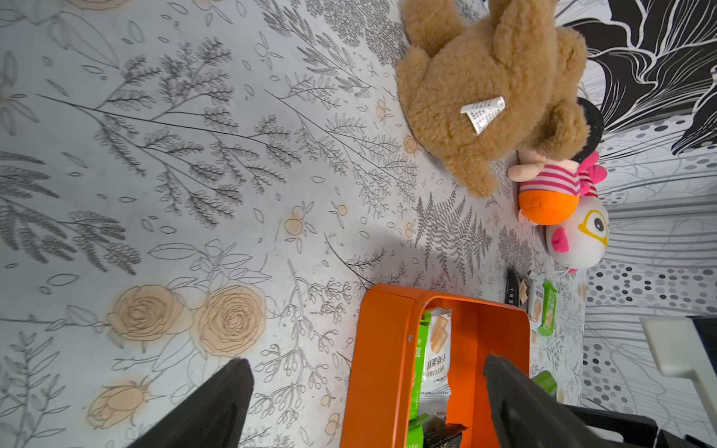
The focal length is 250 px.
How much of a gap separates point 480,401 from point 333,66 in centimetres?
22.3

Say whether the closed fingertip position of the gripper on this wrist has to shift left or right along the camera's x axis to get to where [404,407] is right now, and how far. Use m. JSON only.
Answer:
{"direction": "right", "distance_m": 0.025}

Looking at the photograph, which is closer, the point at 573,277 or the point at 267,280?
the point at 267,280

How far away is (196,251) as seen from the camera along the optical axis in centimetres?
14.3

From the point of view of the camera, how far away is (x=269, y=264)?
16.7 cm

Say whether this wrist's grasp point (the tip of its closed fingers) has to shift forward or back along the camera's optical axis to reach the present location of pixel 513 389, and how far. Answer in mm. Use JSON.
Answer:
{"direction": "back", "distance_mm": 23}

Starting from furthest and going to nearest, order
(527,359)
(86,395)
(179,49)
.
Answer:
(527,359) > (179,49) > (86,395)

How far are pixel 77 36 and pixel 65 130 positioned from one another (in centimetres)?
4.3

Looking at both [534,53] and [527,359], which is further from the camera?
[527,359]

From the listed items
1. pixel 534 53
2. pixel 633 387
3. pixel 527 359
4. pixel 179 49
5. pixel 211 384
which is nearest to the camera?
pixel 211 384

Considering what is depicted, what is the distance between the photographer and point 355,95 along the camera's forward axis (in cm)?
21.7

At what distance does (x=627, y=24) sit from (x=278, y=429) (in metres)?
0.619

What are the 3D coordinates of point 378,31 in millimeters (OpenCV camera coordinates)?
(15, -171, 237)

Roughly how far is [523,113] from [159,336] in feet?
0.897

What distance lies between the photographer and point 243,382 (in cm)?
9.2

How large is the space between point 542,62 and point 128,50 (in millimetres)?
255

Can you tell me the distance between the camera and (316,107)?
194 mm

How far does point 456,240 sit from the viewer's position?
297mm

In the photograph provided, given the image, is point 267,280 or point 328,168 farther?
point 328,168

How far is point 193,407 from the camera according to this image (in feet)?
0.222

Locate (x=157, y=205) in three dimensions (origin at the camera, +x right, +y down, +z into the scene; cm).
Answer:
(-10.9, -1.0, 13.3)

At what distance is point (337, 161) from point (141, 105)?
120mm

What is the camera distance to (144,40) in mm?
133

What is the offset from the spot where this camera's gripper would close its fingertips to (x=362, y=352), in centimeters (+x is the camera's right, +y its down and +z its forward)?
(0.0, 4.1, 9.8)

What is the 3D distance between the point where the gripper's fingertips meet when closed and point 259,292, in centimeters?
9.5

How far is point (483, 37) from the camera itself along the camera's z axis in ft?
0.661

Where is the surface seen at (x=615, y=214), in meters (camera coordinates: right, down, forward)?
(0.691, -0.029, 0.689)
